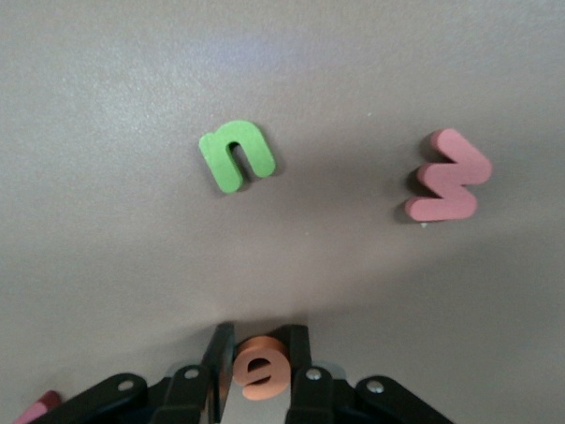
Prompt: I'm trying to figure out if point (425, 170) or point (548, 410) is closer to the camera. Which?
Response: point (425, 170)

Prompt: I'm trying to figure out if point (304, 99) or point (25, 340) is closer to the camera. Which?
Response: point (304, 99)

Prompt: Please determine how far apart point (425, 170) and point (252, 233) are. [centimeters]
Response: 7.3

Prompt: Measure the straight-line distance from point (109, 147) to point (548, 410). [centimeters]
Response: 22.6

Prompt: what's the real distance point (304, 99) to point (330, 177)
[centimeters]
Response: 3.2

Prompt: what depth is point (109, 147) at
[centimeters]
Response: 14.5

